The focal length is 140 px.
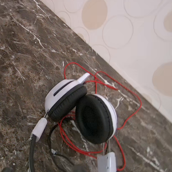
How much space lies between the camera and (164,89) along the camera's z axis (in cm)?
55.1

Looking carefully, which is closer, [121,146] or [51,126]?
[51,126]

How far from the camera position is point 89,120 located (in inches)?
13.01

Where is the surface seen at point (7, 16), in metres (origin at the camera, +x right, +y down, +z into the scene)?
(-0.285, -0.242, 0.470)

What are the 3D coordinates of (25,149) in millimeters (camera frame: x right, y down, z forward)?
(-119, 120, 256)

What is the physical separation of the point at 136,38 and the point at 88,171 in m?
0.420

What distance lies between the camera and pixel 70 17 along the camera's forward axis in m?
0.627

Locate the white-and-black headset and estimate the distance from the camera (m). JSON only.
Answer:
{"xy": [95, 118], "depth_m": 0.309}

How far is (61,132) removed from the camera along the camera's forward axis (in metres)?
0.314

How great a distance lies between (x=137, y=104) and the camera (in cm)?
53.5

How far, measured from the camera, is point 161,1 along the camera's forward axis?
0.479 metres

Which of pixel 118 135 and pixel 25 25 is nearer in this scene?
pixel 118 135

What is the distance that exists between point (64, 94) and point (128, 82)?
0.371m

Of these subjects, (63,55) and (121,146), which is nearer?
(121,146)

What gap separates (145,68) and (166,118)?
0.558ft

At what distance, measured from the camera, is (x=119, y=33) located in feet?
1.837

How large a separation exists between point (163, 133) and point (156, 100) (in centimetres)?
11.1

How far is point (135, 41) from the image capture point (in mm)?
545
